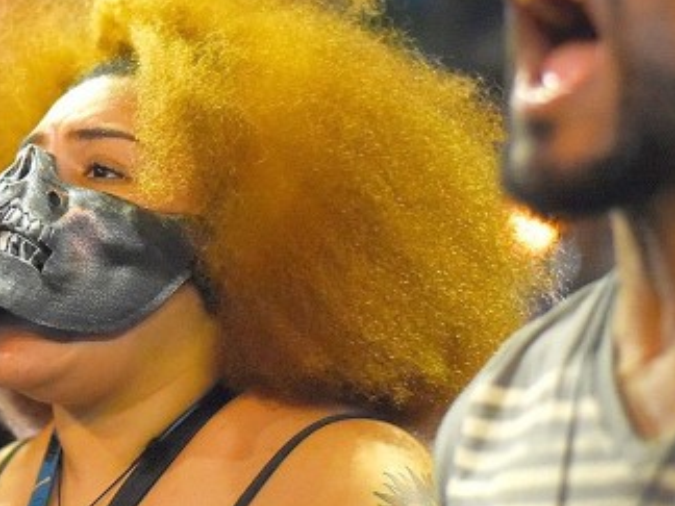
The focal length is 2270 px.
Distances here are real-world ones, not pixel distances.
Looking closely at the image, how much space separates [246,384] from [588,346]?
3.67 ft

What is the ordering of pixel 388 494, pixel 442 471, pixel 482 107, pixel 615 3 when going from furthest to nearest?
1. pixel 482 107
2. pixel 388 494
3. pixel 442 471
4. pixel 615 3

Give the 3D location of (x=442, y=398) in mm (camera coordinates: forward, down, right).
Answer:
(3178, 202, 145)

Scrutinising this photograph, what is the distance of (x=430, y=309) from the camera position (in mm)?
3170

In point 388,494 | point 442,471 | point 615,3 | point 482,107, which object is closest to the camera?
point 615,3

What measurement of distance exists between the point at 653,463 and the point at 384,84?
1428 millimetres

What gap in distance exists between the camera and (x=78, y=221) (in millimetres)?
3064

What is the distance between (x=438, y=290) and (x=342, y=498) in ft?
1.35

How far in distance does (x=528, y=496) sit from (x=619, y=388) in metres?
0.12

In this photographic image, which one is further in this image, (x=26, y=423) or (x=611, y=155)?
(x=26, y=423)

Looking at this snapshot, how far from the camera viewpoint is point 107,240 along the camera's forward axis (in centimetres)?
308

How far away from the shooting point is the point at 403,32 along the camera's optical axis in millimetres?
3451

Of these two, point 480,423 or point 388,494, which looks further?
point 388,494

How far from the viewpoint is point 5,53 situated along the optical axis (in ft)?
12.3

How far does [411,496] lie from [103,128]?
69cm

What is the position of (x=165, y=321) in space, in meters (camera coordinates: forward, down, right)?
(3.13, 0.10, -0.24)

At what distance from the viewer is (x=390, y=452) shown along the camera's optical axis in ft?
9.79

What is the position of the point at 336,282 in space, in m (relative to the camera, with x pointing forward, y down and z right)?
(3.13, 0.04, 0.00)

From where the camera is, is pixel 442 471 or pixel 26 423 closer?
pixel 442 471

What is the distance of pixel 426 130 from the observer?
3.23 metres

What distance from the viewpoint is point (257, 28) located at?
327 cm

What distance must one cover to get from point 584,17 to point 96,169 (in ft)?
4.46

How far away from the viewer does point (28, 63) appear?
368 centimetres
